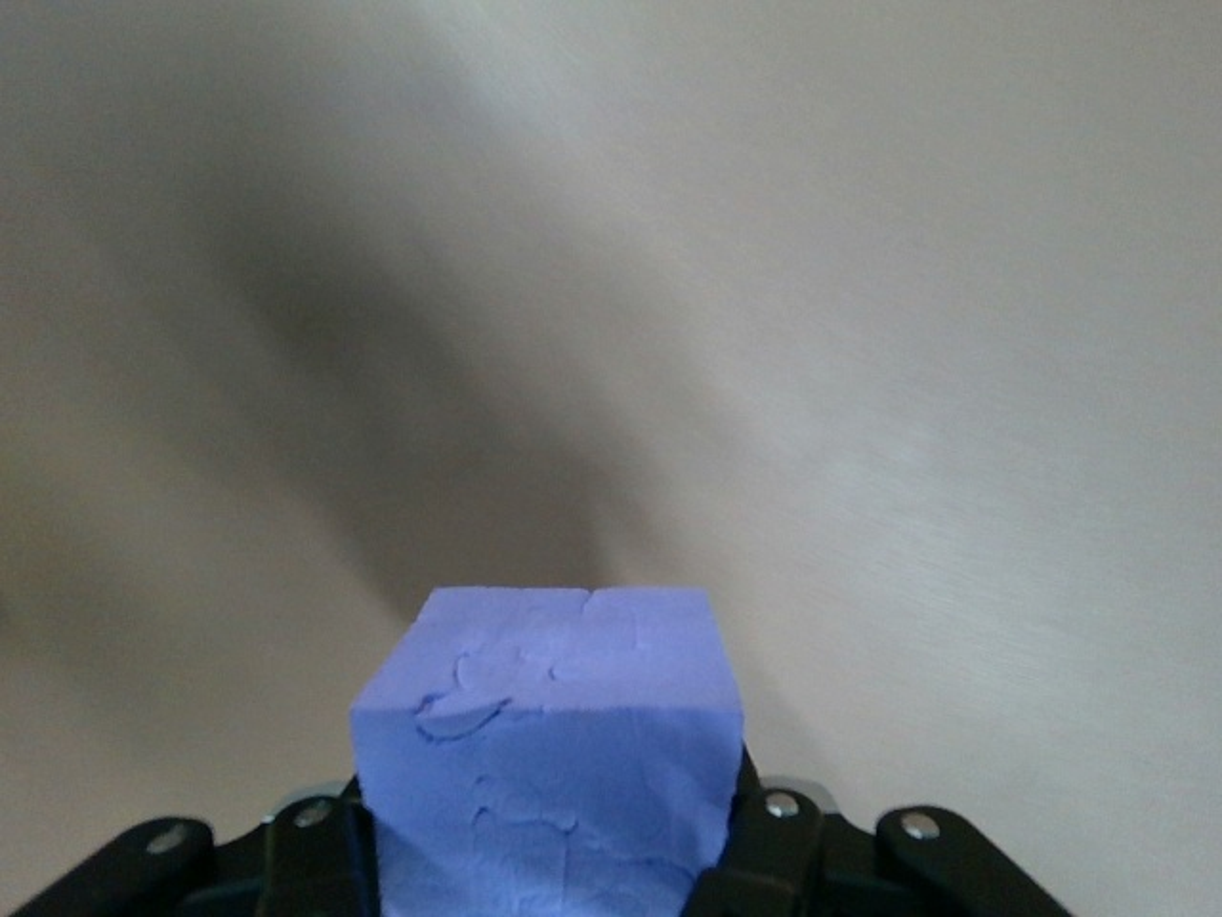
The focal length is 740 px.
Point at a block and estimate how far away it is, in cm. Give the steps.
Location: (548, 734)
Edge pixels: (356, 752), (739, 752)
Size in the image = 739 - 356 = 383 px
Real size ≈ 5.9 cm
Distance = focal length × real size / size in the image = 740 × 5.9 / 383 = 11.4 cm
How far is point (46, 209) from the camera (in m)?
0.24
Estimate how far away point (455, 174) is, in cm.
23.0
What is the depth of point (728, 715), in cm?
11.2
